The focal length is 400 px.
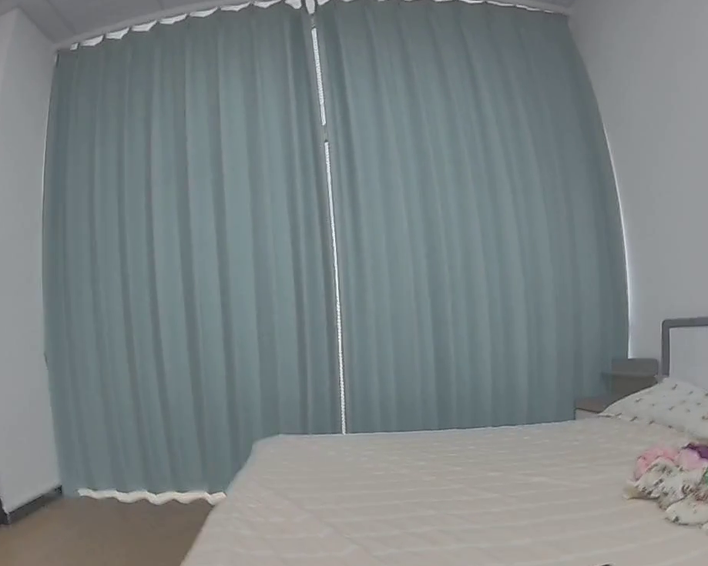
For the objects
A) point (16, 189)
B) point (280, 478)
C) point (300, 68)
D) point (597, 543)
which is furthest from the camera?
point (300, 68)

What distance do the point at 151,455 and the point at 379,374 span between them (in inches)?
51.50

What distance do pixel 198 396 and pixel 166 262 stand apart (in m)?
0.740

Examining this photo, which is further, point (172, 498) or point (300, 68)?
point (300, 68)

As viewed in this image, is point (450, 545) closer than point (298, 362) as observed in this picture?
Yes

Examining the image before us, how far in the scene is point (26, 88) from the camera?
5.960 ft

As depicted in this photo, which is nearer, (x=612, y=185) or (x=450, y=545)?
(x=450, y=545)

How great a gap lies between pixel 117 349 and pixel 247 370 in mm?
738

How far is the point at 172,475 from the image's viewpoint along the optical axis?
182.2 centimetres

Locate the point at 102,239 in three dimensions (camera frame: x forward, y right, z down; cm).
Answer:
(197.4, -136.1, -30.4)

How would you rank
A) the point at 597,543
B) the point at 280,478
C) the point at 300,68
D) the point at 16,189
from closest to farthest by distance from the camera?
the point at 597,543 → the point at 280,478 → the point at 16,189 → the point at 300,68

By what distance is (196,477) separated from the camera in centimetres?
183.3

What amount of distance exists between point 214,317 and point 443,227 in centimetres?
126.5

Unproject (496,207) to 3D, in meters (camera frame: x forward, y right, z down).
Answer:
(2.173, 0.759, -0.417)

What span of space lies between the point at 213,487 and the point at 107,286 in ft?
4.128

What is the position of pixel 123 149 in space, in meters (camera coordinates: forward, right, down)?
(2.061, -1.256, -0.825)

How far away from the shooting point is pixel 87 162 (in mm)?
2030

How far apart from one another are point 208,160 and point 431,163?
3.840 ft

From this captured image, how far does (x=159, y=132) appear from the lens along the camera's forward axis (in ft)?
6.864

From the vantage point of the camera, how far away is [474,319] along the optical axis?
207.4 cm

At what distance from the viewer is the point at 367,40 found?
2.285 m

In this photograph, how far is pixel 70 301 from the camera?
1901mm

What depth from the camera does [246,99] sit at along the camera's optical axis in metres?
2.158
